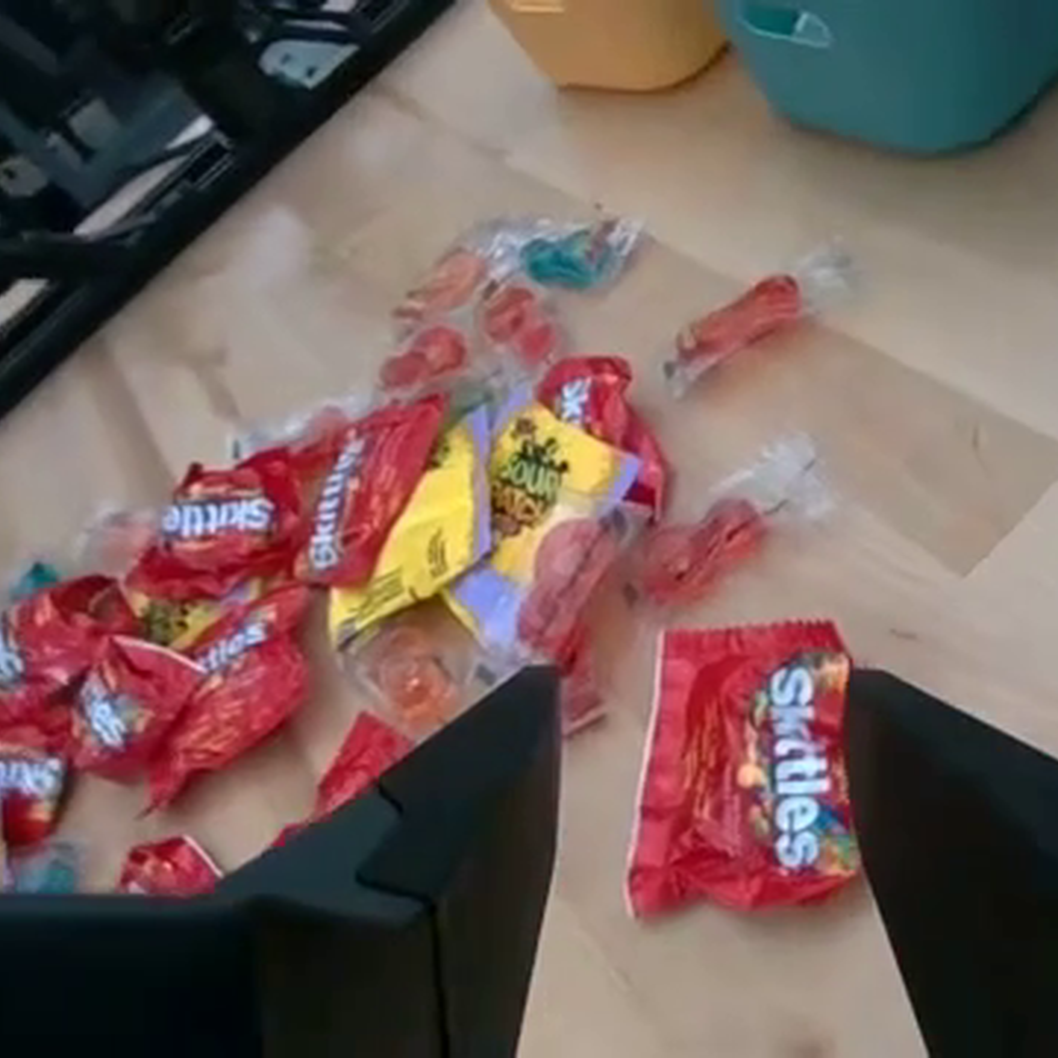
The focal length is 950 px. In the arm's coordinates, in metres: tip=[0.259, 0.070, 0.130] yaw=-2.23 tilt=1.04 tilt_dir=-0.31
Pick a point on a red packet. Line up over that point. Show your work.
Red packet: at (747, 771)
Where the gripper would land: (975, 925)
Offset right in the image ~ -0.046 m
Offset up in the image ~ 0.039 m
Image right, in the arm's axes = (cos(yaw), sin(yaw)) = (cos(-2.23), sin(-2.23)) = (-0.612, -0.790)
Image up, in the arm's axes = (-sin(yaw), cos(yaw)) = (0.790, -0.612)
Move = offset right * image right + offset up * image up = -0.046 * (-0.612, -0.790) + 0.039 * (0.790, -0.612) = (0.059, 0.012) m
Target = tip + move = (0.259, 0.070) + (0.059, 0.012) = (0.318, 0.082) m
Length of the move = sqrt(0.059**2 + 0.012**2) = 0.060 m
Lined up before moving (within 0.02 m)? 0.060 >= 0.02, so no
